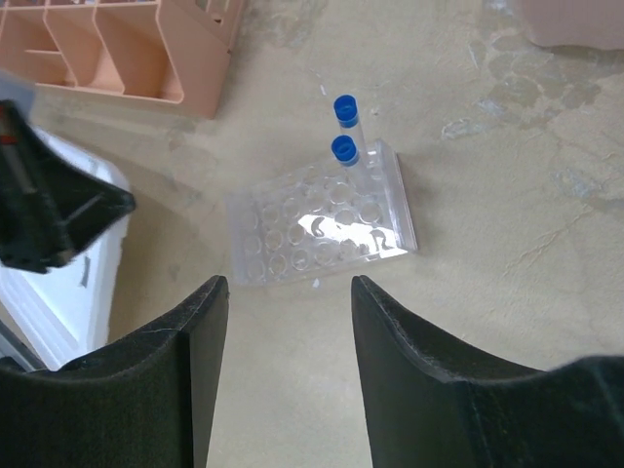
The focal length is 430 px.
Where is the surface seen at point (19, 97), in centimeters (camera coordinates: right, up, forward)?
(-41.0, 19.0, 57.2)

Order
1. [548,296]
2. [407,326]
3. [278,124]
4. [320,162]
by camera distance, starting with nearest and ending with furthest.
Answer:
1. [407,326]
2. [548,296]
3. [320,162]
4. [278,124]

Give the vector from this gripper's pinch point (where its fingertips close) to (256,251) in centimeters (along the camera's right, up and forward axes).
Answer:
(-3.9, 0.3, 20.9)

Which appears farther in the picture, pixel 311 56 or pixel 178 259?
pixel 178 259

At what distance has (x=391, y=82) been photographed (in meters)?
0.322

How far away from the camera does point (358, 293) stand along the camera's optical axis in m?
0.134

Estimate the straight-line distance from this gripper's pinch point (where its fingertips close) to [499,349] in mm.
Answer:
181

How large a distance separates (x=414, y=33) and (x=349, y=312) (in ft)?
0.696

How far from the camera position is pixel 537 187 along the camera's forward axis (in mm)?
270

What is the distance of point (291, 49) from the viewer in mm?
367

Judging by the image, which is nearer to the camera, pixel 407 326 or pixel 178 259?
pixel 407 326

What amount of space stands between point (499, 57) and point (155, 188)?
322 mm

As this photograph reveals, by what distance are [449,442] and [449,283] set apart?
0.237 m

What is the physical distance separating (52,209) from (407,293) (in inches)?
9.24

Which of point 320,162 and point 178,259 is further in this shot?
point 178,259

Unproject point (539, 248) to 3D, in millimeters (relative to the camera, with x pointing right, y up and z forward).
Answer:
(140, -9, 265)

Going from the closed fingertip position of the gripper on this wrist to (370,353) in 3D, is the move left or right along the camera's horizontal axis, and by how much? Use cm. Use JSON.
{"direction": "right", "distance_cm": 2.3}

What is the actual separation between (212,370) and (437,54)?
28.0cm

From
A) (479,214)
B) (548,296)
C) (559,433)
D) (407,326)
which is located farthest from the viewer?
(479,214)

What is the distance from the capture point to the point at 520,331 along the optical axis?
26.5 centimetres

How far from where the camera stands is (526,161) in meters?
0.275

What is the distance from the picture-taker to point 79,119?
1.618 ft

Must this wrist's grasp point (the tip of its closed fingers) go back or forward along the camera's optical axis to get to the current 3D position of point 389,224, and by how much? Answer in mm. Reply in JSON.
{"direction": "forward", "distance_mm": 160}

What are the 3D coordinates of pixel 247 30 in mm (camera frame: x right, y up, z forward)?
(-61, 188, 391)

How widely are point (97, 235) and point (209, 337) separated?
21.2cm

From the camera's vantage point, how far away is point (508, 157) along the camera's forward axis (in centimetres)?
27.9

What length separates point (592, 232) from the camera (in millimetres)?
254
